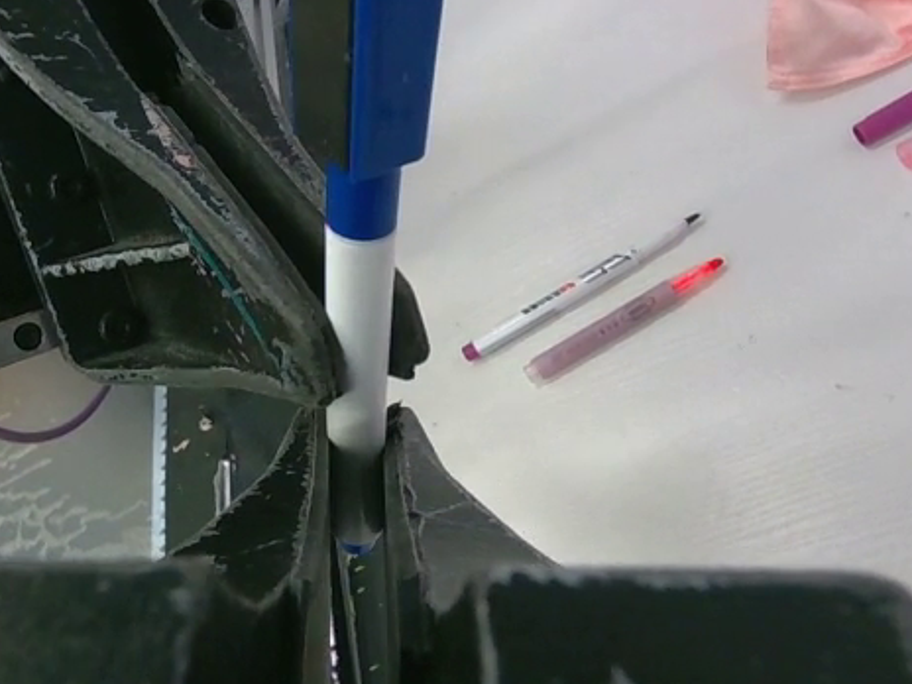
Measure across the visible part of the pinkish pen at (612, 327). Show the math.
Physical size ≈ 10.7 cm
Endpoints: (529, 378), (725, 260)
Size in the image = √((725 - 529)² + (378 - 260)²) = 229 px
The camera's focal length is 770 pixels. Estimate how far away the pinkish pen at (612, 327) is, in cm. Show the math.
Depth = focal length · physical size / size in the image = 770 · 10.7 / 229 = 36.0 cm
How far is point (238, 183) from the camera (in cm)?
13.2
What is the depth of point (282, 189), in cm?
12.3
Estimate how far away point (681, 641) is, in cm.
3.3
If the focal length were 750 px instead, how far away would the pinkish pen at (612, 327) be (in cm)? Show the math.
Depth = focal length · physical size / size in the image = 750 · 10.7 / 229 = 35.0 cm
